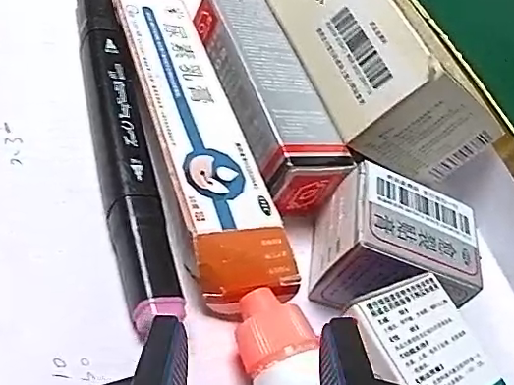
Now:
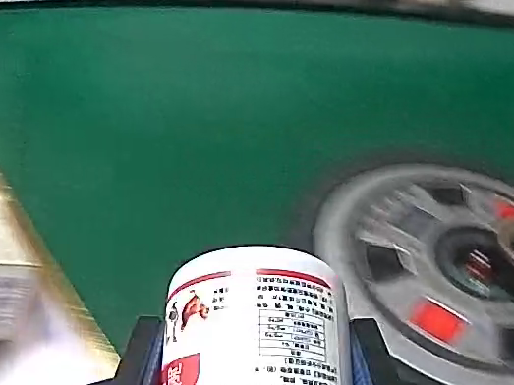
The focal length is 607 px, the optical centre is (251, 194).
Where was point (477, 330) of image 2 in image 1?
out of view
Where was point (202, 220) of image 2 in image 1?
out of view
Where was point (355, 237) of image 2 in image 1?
out of view
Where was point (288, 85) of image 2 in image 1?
out of view
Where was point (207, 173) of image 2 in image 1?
out of view
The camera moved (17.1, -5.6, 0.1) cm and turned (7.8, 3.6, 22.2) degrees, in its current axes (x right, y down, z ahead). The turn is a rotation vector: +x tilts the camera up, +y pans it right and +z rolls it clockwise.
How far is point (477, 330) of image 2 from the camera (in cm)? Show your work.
In image 1: out of view, so can't triangulate
Depth by eye ≈ 29.7 cm
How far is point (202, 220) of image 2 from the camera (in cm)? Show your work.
In image 1: out of view, so can't triangulate
Depth by eye ≈ 34.7 cm
